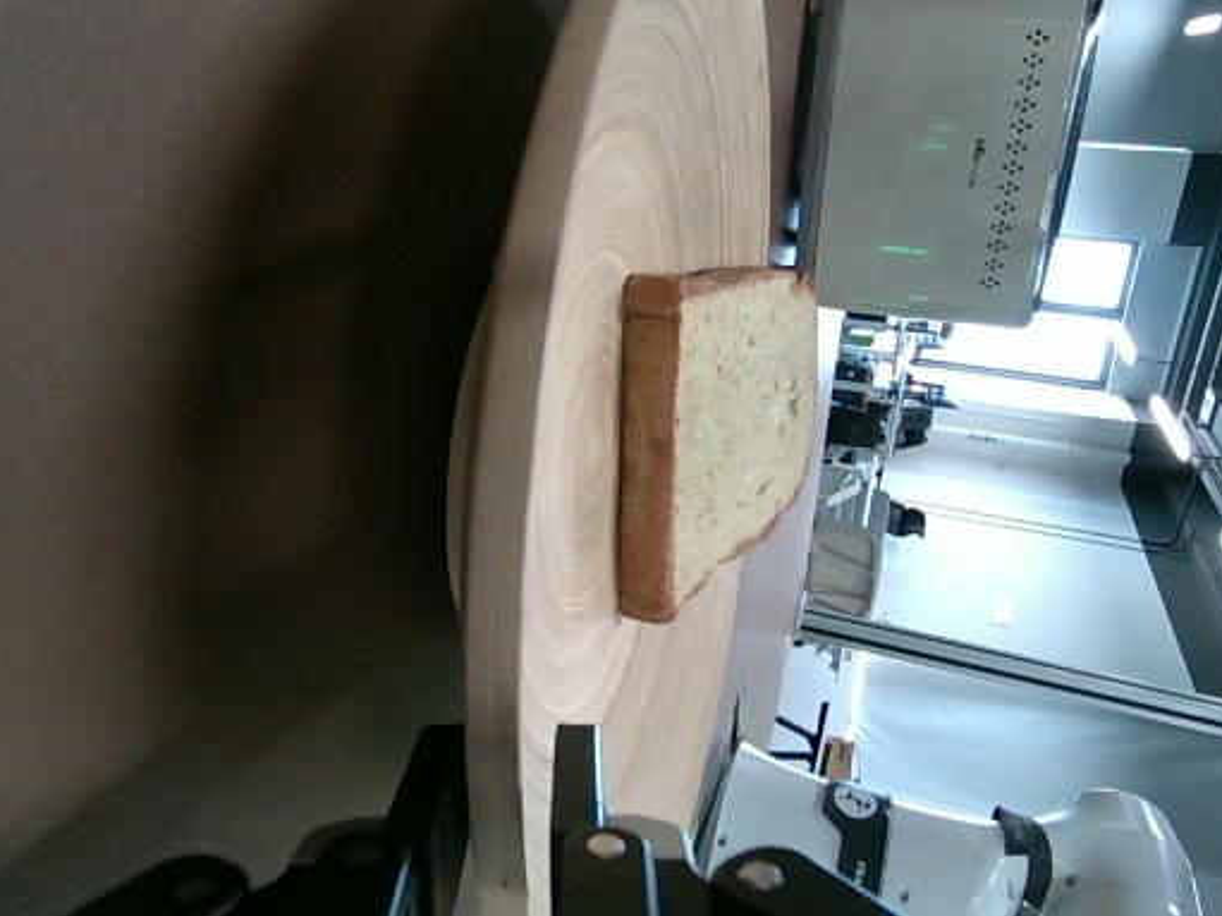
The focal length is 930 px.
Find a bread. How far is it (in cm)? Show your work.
Position in the image: (721, 345)
Edges: (714, 567), (722, 271)
Size in the image = sqrt((722 - 714)^2 + (567 - 271)^2) = 296 px
Real size: about 9.5 cm
Distance = focal length * real size / size in the image = 930 * 9.5 / 296 = 29.8 cm
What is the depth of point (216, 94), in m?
0.137
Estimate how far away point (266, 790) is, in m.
0.176
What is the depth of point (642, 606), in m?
0.279
